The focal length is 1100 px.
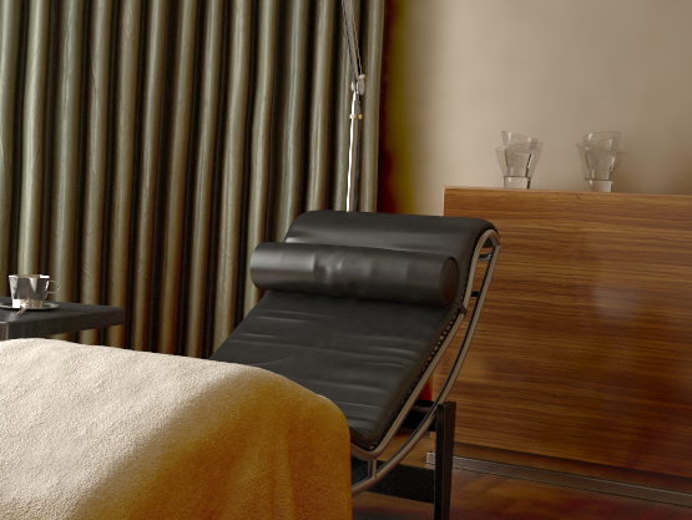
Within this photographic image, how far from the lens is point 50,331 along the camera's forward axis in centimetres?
255

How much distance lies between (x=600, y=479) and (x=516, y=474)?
10.2 inches

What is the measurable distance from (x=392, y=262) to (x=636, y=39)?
1444 millimetres

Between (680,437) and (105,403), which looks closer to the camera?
(105,403)

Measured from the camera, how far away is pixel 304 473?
6.82 ft

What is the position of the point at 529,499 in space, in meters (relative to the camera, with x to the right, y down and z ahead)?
(0.53, 0.69, 3.19)

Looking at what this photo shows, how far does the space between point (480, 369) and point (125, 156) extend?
1.35m

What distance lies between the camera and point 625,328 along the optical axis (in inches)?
129

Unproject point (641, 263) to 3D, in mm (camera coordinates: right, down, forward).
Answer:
(869, 10, 3240)

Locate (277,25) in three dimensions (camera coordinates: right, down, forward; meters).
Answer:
(-0.24, -0.82, 3.84)

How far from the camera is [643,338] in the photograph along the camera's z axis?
3.24 meters

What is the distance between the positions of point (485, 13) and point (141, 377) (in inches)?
96.0

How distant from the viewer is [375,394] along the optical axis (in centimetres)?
254

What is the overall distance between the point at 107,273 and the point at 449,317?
54.3 inches

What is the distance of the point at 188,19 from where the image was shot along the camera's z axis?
3.69m

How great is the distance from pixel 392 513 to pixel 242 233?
1.29 metres

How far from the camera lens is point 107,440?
1.71m

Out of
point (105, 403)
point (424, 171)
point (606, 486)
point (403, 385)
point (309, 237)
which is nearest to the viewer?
point (105, 403)

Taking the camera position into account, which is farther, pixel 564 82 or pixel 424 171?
pixel 424 171

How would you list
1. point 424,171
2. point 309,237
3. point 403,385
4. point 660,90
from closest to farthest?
point 403,385 → point 309,237 → point 660,90 → point 424,171

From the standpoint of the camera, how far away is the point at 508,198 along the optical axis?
343cm

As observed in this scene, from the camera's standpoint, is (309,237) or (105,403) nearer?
(105,403)

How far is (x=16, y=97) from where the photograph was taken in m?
3.56
